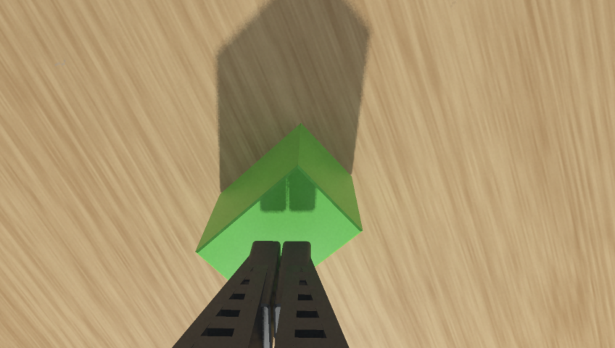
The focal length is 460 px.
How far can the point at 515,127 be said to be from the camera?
16.9cm

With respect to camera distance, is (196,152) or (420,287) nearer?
(196,152)

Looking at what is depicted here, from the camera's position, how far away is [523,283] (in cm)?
19.6

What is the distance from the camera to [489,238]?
0.614 ft

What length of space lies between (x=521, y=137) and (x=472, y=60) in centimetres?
3.6

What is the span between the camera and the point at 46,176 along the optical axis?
0.584 feet

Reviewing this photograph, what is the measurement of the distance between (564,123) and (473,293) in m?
0.079

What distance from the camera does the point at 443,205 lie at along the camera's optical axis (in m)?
0.182

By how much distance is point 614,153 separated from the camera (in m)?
0.173

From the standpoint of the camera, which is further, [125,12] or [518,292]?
[518,292]

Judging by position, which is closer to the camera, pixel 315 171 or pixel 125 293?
pixel 315 171

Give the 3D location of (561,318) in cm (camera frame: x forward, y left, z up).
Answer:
(20.3, -11.2, -6.4)

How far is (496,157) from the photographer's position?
0.174 meters

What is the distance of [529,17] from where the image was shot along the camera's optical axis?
0.506 ft

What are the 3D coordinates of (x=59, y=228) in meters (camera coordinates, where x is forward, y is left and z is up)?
(0.187, 0.101, -0.022)

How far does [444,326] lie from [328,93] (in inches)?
4.64

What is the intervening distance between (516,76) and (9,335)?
0.240m

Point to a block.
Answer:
(283,205)
